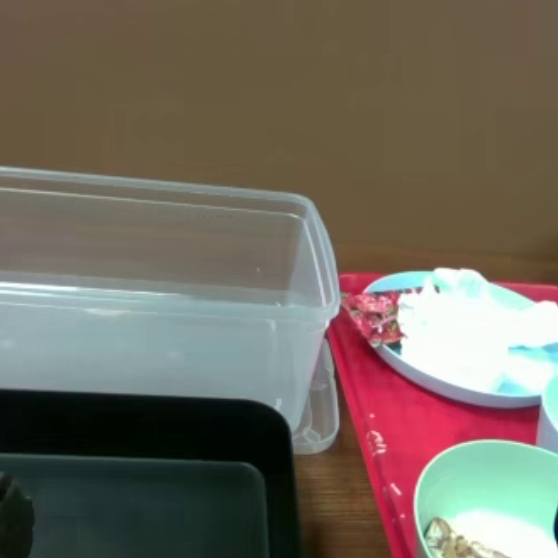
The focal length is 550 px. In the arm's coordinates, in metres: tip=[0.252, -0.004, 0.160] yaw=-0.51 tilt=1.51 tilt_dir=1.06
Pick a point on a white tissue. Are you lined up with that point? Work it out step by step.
White tissue: at (472, 323)
Where the gripper would land if it went straight down: below the picture
Gap right in the picture: about 0.172 m
Gap up in the picture: about 0.338 m
Picture right, in the arm's axes = (cos(yaw), sin(yaw)) = (cos(-0.51), sin(-0.51)) = (0.873, -0.488)
Picture up, in the arm's axes = (-sin(yaw), cos(yaw)) = (0.488, 0.873)
Move = gap right * picture right + gap up * picture up = 0.172 * (0.873, -0.488) + 0.338 * (0.488, 0.873) = (0.315, 0.211) m
New position = tip + move = (0.252, -0.004) + (0.315, 0.211) = (0.567, 0.207) m
Length of the move = sqrt(0.315^2 + 0.211^2) = 0.379 m
Lined up (within 0.02 m)? 0.379 >= 0.02, so no
